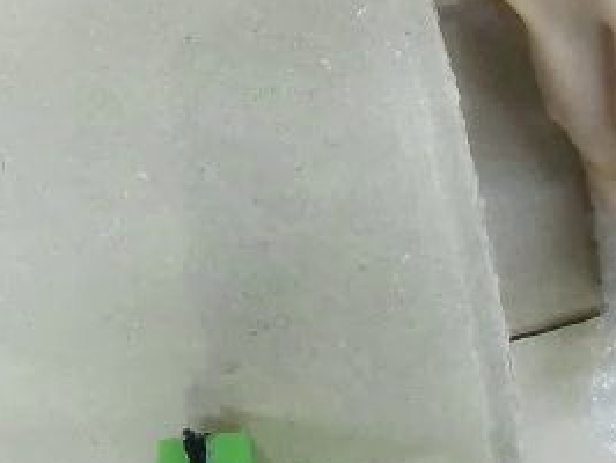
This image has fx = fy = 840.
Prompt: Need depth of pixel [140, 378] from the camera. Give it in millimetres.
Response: 159

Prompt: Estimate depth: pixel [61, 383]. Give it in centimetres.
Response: 16.0

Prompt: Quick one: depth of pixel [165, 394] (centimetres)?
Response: 16.0

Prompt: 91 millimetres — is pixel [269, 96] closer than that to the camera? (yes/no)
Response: No.

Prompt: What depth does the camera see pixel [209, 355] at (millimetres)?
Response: 158

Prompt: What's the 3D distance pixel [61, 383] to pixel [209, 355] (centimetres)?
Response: 3.1

